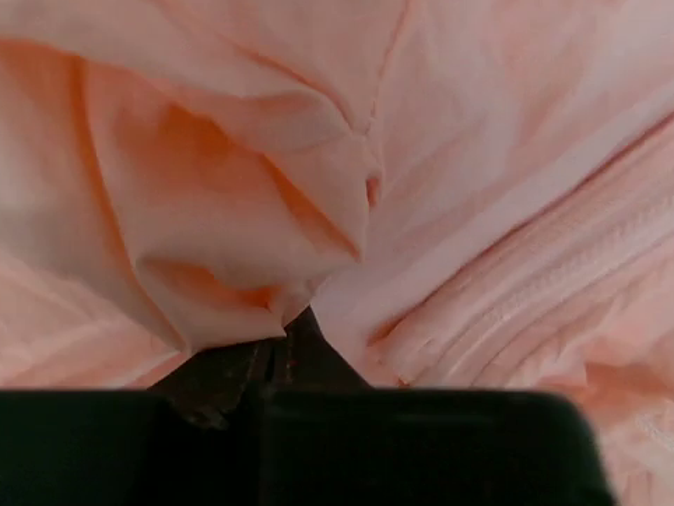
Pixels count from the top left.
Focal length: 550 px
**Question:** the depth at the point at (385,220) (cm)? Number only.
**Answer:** 14.6

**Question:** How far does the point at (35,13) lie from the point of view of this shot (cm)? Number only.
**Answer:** 10.1

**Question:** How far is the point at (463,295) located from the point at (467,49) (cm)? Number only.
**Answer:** 7.2

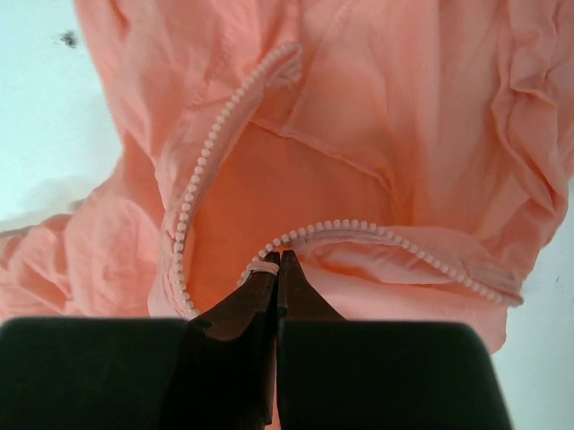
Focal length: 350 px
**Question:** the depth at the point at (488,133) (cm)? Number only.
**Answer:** 20.3

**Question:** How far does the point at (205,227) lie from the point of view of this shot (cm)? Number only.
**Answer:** 21.6

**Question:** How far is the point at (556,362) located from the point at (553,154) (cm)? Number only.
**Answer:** 17.4

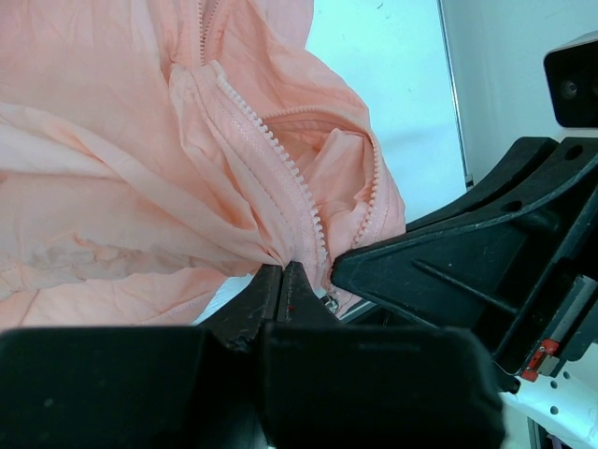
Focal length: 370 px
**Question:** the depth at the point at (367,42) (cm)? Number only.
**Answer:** 43.8

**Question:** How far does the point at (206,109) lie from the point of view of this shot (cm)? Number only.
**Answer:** 16.9

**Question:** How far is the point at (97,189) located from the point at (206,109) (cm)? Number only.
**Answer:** 8.0

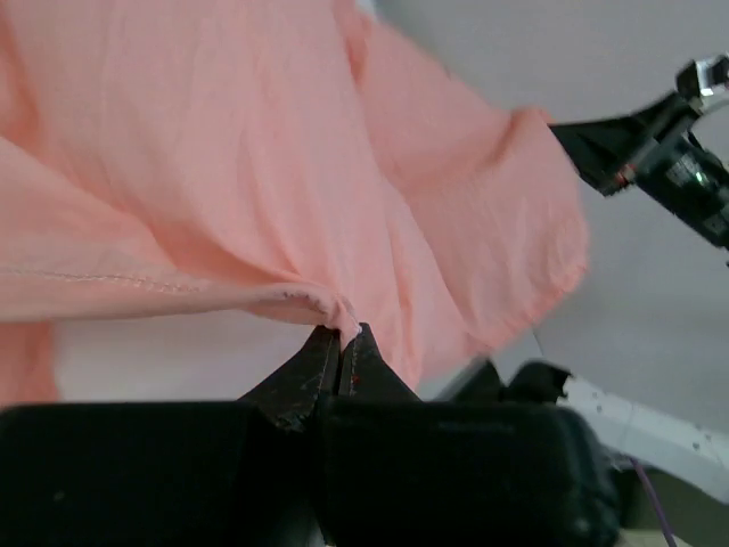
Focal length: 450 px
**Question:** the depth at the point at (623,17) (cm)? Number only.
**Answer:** 67.2

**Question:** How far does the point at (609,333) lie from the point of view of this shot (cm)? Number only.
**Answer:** 81.1

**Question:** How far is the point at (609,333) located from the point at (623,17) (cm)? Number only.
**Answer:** 51.8

